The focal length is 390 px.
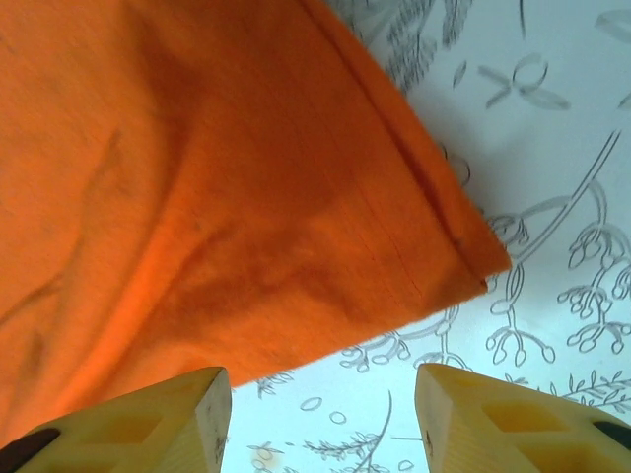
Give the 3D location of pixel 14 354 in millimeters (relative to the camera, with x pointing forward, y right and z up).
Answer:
(200, -160, -62)

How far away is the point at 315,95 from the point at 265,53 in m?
0.018

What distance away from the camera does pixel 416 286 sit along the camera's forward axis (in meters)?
0.107

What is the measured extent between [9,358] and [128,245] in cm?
12.9

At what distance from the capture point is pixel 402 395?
130 mm

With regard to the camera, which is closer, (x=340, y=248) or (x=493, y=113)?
(x=493, y=113)

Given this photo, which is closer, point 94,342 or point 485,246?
point 485,246

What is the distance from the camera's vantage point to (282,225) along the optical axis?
118 mm

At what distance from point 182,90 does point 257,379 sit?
108 mm

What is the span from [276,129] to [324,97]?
17 mm

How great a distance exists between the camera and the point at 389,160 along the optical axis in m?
0.100

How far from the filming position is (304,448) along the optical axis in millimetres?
157

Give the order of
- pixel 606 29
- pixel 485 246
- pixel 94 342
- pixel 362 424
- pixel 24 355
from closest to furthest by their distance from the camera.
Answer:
pixel 606 29 < pixel 485 246 < pixel 362 424 < pixel 94 342 < pixel 24 355

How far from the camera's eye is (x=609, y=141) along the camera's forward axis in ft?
0.281

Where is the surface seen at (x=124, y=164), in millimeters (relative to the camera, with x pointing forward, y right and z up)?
(131, -66, 25)

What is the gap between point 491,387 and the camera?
2.99 inches

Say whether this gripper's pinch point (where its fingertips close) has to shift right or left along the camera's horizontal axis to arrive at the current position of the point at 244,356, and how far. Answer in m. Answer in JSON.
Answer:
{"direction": "left", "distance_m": 0.027}

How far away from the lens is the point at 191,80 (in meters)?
0.112

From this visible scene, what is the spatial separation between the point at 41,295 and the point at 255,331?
4.60 inches

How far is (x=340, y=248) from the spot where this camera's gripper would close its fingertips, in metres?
0.038

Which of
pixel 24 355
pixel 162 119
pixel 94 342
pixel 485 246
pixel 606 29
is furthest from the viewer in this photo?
pixel 24 355

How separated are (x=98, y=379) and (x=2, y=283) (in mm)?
68

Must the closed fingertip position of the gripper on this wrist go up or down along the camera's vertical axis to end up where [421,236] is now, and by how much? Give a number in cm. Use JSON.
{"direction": "up", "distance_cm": 3.5}

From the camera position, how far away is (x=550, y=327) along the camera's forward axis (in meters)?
0.105

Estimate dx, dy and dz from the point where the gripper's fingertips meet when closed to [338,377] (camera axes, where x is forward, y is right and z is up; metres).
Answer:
(0.044, 0.006, -0.015)

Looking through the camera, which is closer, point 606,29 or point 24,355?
point 606,29

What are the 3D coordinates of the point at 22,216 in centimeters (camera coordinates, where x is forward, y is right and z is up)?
(16.1, -12.5, 0.8)
